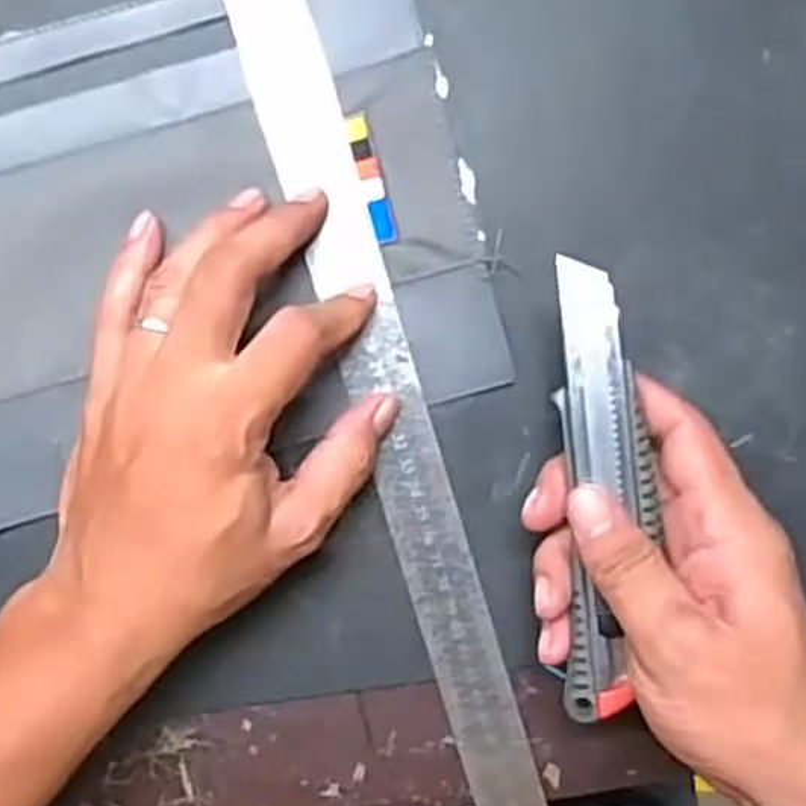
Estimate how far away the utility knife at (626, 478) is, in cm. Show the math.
Edges: (603, 272), (615, 713)
True size across the line of sight ~ 15.9 cm
Size in the image = sqrt((615 - 603)**2 + (713 - 272)**2) = 441 px
Focal length ~ 980 px
Distance = focal length * true size / size in the image = 980 * 15.9 / 441 = 35.3 cm
